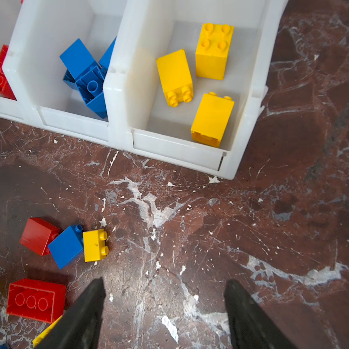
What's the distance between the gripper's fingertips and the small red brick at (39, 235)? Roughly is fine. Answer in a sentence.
The small red brick at (39, 235) is 8in away.
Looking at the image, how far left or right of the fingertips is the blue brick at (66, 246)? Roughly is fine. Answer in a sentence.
My estimate is 4in to the left.
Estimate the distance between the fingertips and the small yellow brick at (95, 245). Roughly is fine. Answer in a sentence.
I estimate 6in.
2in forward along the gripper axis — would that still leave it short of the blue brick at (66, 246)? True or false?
True.
